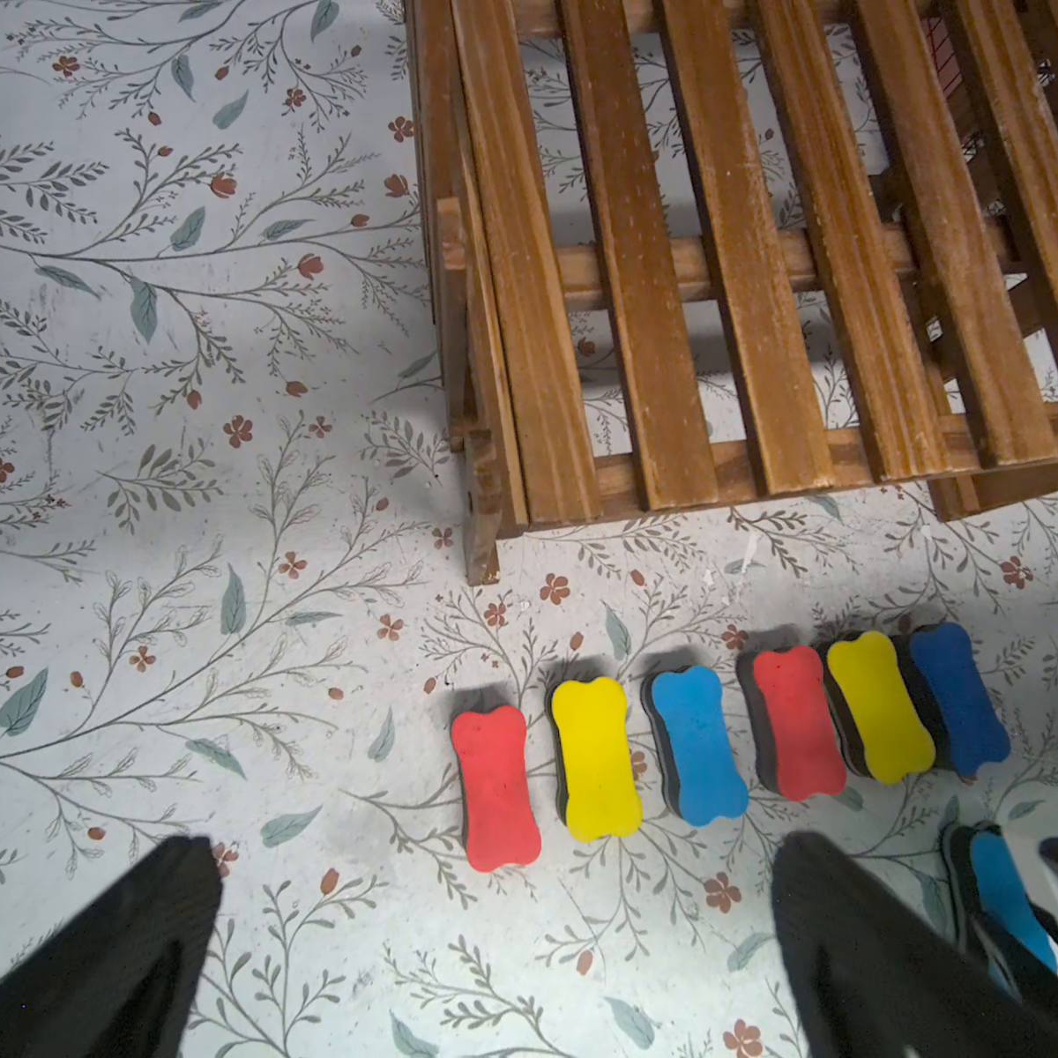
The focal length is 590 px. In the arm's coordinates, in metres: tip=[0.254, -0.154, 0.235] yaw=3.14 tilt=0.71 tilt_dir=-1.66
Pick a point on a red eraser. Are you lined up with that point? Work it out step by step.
Red eraser: pixel (488, 736)
Spot straight below the gripper: (455, 743)
Error right in the image ≈ 0.016 m
Error up in the image ≈ 0.003 m
Image right, in the arm's axes = (cos(yaw), sin(yaw)) = (cos(3.14), sin(3.14)) = (-1.000, 0.002)
Image up, in the arm's axes = (-sin(yaw), cos(yaw)) = (-0.002, -1.000)
Move = error right * image right + error up * image up = 0.016 * (-1.000, 0.002) + 0.003 * (-0.002, -1.000) = (-0.016, -0.003) m
Target = tip + move = (0.254, -0.154) + (-0.016, -0.003) = (0.238, -0.157) m
Distance to move = sqrt((-0.016)^2 + (-0.003)^2) = 0.016 m
Lined up (within 0.02 m)? 0.016 < 0.02, so yes
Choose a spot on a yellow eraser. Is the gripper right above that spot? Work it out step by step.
Yellow eraser: pixel (588, 707)
Spot straight below the gripper: (455, 743)
Error right in the image ≈ 0.066 m
Error up in the image ≈ 0.015 m
Image right, in the arm's axes = (cos(yaw), sin(yaw)) = (cos(3.14), sin(3.14)) = (-1.000, 0.002)
Image up, in the arm's axes = (-sin(yaw), cos(yaw)) = (-0.002, -1.000)
Move = error right * image right + error up * image up = 0.066 * (-1.000, 0.002) + 0.015 * (-0.002, -1.000) = (-0.066, -0.015) m
Target = tip + move = (0.254, -0.154) + (-0.066, -0.015) = (0.188, -0.169) m
Distance to move = sqrt((-0.066)^2 + (-0.015)^2) = 0.068 m
Lined up (within 0.02 m)? 0.068 >= 0.02, so no
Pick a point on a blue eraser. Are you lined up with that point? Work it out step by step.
Blue eraser: pixel (706, 791)
Spot straight below the gripper: (455, 743)
Error right in the image ≈ 0.124 m
Error up in the image ≈ -0.023 m
Image right, in the arm's axes = (cos(yaw), sin(yaw)) = (cos(3.14), sin(3.14)) = (-1.000, 0.002)
Image up, in the arm's axes = (-sin(yaw), cos(yaw)) = (-0.002, -1.000)
Move = error right * image right + error up * image up = 0.124 * (-1.000, 0.002) + (-0.023) * (-0.002, -1.000) = (-0.124, 0.023) m
Target = tip + move = (0.254, -0.154) + (-0.124, 0.023) = (0.130, -0.131) m
Distance to move = sqrt((-0.124)^2 + 0.023^2) = 0.126 m
Lined up (within 0.02 m)? 0.126 >= 0.02, so no
